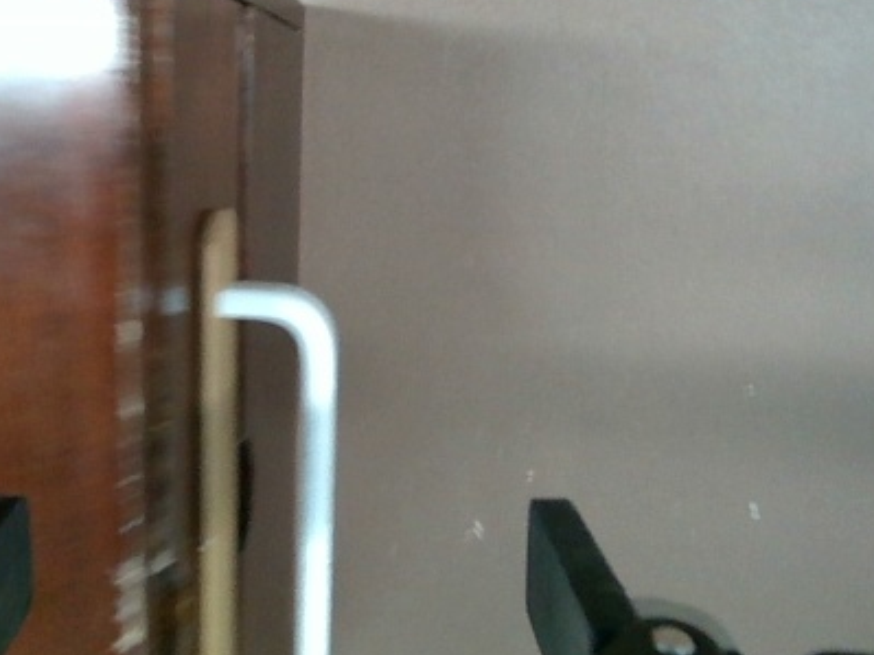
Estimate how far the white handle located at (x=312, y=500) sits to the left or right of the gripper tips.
Right by 5 millimetres.
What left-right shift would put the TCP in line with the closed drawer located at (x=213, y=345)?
Left by 20 millimetres.
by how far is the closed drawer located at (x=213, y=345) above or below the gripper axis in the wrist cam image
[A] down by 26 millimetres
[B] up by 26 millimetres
B
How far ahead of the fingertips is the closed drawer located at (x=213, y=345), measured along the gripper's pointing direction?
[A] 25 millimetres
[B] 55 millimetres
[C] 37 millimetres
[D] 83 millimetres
B
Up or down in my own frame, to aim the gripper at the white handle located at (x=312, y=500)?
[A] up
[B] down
B
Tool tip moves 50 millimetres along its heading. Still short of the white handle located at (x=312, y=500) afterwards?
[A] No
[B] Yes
B
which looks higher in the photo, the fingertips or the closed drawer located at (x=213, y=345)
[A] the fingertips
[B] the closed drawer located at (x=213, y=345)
B
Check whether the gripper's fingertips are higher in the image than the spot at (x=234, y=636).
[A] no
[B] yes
B
